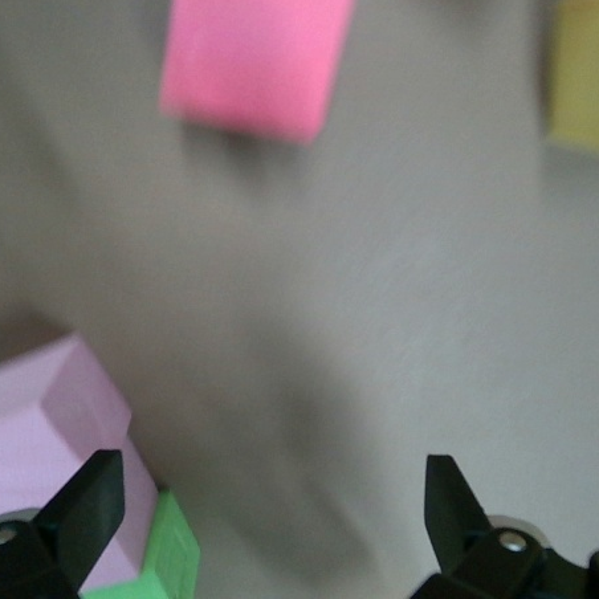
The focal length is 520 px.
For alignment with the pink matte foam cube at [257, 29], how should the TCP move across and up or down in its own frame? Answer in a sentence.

To line the gripper up with the pink matte foam cube at [257, 29] in its own frame, it should move 0.008 m left and 0.152 m up.

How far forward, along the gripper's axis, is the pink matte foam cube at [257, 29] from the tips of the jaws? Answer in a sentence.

The fingertips would draw even with the pink matte foam cube at [257, 29] after a forward move of 0.032 m.

